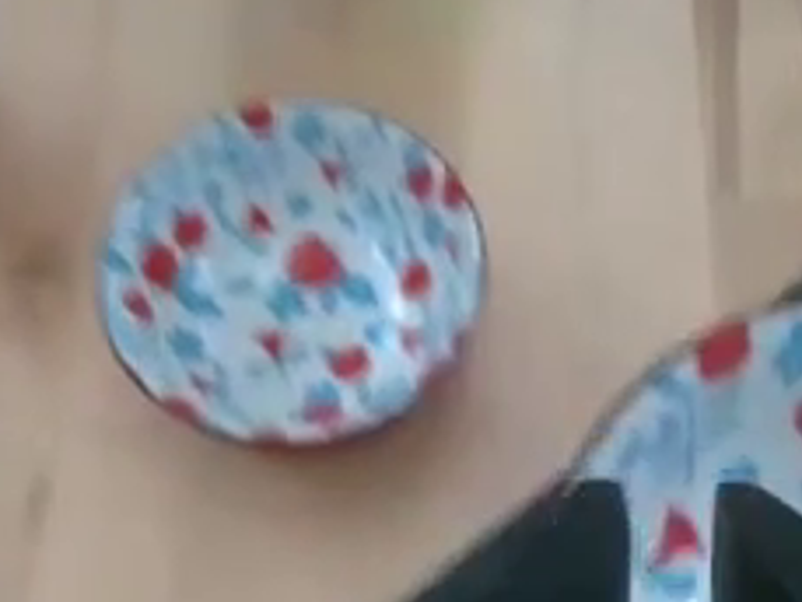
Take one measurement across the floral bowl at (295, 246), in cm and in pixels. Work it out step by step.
True span ≈ 12.1 cm
Edges: (103, 274), (485, 274)
Span in the image = 485 - 103 = 382 px
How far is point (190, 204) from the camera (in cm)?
38.7
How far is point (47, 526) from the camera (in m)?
0.385
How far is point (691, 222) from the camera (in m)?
0.443
